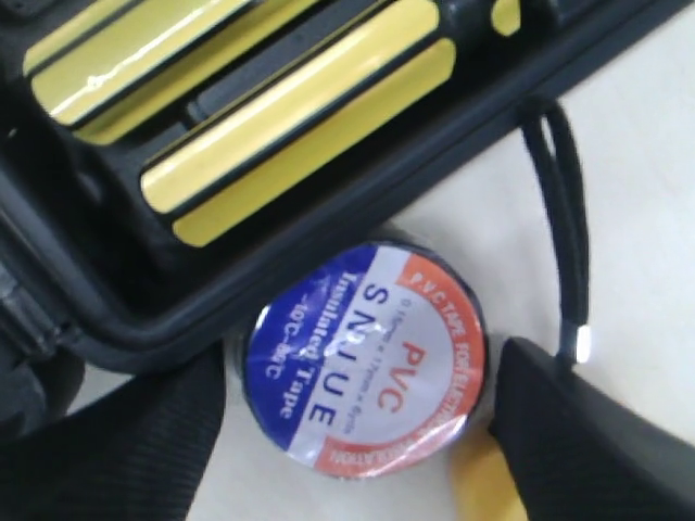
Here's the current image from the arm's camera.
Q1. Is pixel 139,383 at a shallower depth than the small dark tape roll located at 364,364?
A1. Yes.

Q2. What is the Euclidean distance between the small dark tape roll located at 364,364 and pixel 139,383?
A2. 4.4 centimetres.

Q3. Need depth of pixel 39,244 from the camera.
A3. 9.0 centimetres.

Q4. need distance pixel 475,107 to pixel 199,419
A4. 7.6 centimetres.

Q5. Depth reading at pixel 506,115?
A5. 10.2 centimetres.

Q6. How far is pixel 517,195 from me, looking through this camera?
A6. 13.2 centimetres.

